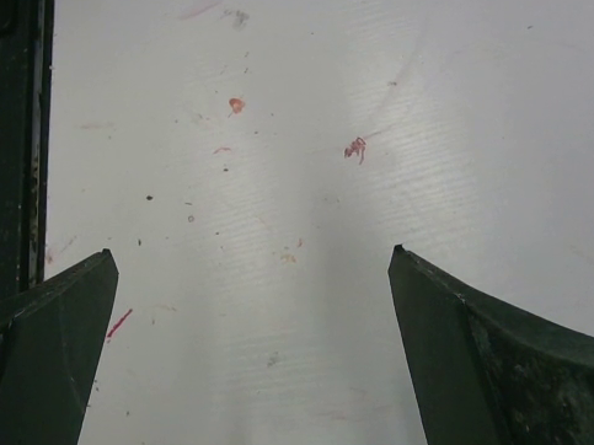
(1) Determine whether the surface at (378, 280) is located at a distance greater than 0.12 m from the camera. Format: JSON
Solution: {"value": true}
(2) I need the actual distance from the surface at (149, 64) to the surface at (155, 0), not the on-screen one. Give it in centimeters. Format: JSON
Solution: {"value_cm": 6.1}
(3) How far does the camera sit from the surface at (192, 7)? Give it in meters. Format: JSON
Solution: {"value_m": 0.369}
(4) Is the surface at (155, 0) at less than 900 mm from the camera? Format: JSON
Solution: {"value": true}
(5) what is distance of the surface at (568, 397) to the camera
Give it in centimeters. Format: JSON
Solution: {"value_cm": 6.5}
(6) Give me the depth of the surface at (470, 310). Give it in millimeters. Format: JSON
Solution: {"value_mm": 99}
